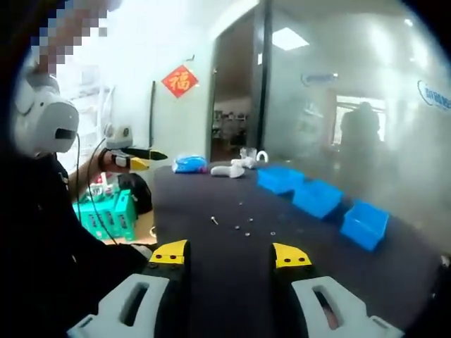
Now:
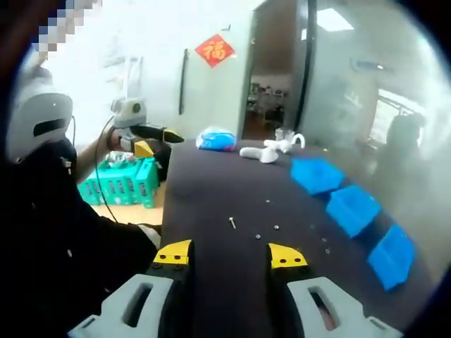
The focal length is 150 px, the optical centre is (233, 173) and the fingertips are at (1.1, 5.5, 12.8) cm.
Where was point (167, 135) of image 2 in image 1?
[153, 154]
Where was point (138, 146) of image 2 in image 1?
[134, 161]
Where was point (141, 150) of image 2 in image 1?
[137, 164]
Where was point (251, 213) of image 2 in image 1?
[229, 213]
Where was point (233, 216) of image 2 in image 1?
[214, 216]
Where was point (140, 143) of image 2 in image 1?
[135, 158]
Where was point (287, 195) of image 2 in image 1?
[256, 197]
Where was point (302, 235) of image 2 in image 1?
[274, 223]
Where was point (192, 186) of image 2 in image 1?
[176, 200]
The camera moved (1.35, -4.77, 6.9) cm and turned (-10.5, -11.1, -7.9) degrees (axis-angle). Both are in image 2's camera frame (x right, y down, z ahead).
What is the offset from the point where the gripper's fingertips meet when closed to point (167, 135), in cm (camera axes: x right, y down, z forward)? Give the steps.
Match in image 1: (153, 154)
Lens distortion: too large to triangulate
Depth by eye ≈ 29.5 cm
Right of the camera ≈ -14.5 cm
Down from the camera ≈ -8.3 cm
Offset = (right, down, depth) − fingertips = (-14.5, -8.3, 29.5) − (1.1, 5.5, 12.8) = (-15.6, -13.8, 16.7) cm
Between the fingers? no
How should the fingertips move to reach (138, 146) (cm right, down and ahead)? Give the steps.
Match in image 1: (134, 161)
Lens distortion: too large to triangulate
Depth by eye ≈ 22.5 cm
Right of the camera ≈ -17.1 cm
Down from the camera ≈ -4.8 cm
Offset = (right, down, depth) − fingertips = (-17.1, -4.8, 22.5) − (1.1, 5.5, 12.8) = (-18.2, -10.3, 9.7) cm
Between the fingers? no
